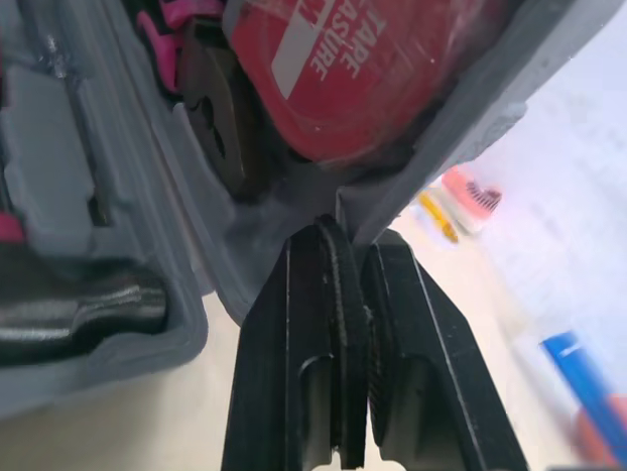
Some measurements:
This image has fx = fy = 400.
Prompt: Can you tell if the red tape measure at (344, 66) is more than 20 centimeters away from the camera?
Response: no

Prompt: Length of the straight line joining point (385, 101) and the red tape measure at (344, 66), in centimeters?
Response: about 1.2 centimeters

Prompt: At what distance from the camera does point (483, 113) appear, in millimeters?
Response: about 57 millimeters

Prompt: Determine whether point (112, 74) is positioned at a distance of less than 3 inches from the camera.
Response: no

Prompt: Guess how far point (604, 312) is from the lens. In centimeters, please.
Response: about 51.8 centimeters

